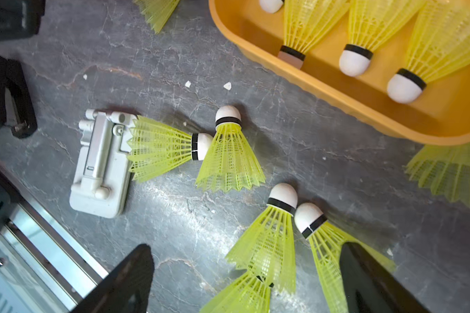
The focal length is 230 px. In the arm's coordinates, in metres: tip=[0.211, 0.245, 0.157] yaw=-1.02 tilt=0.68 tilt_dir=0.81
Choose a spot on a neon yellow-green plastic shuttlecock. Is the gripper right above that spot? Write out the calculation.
Neon yellow-green plastic shuttlecock: pixel (262, 252)
Spot straight below the gripper: (273, 211)
Error right in the picture ≈ -0.010 m
Error up in the picture ≈ -0.033 m
Picture right, in the arm's axes = (cos(yaw), sin(yaw)) = (cos(-1.02), sin(-1.02)) = (0.523, -0.852)
Picture up, in the arm's axes = (-sin(yaw), cos(yaw)) = (0.852, 0.523)
Move = error right × picture right + error up × picture up = -0.010 × (0.523, -0.852) + (-0.033) × (0.852, 0.523) = (-0.033, -0.009) m
Goal = tip + move = (0.211, 0.245) + (-0.033, -0.009) = (0.178, 0.236) m
Distance to move = √((-0.033)² + (-0.009)²) = 0.034 m
Lined up (within 0.02 m)? 0.034 ≥ 0.02, so no
